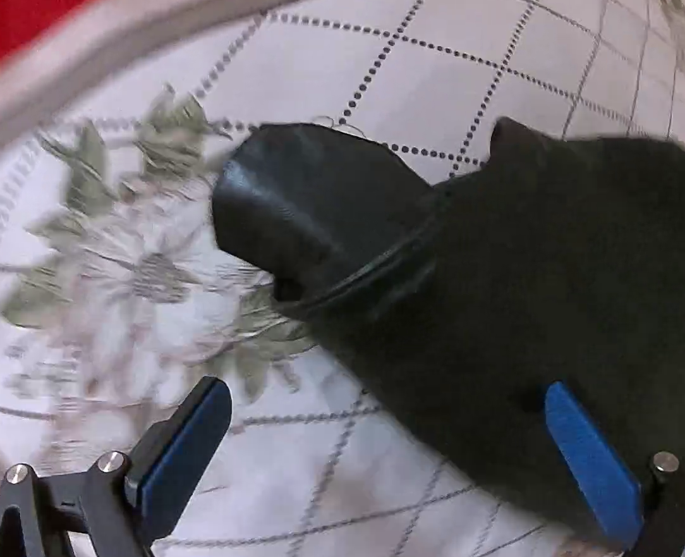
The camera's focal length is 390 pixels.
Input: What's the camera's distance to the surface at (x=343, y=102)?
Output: Roughly 154mm from the viewpoint.
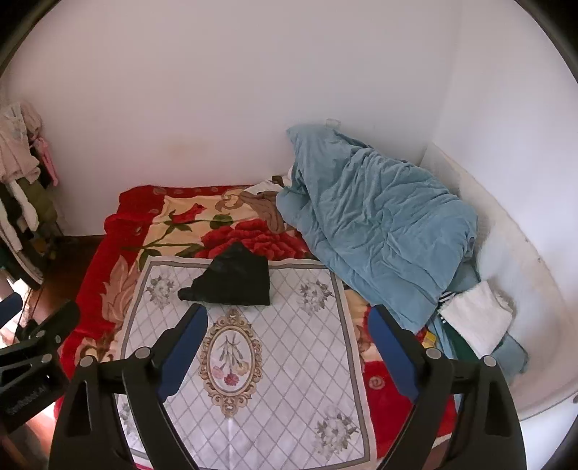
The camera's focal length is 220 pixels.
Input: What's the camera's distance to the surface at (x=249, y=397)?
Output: Roughly 575mm from the viewpoint.
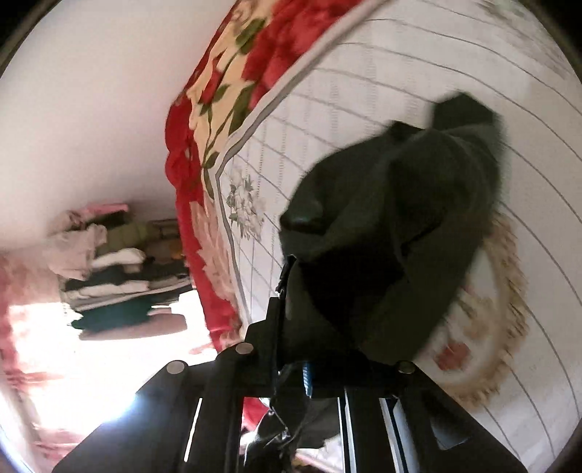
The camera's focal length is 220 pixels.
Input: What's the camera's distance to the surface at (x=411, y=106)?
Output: Roughly 146mm from the viewpoint.
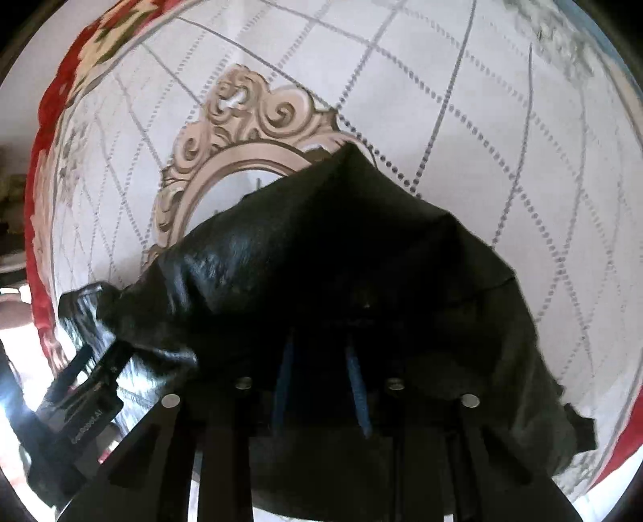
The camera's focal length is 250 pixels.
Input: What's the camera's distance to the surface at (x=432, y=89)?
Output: Roughly 93mm from the viewpoint.
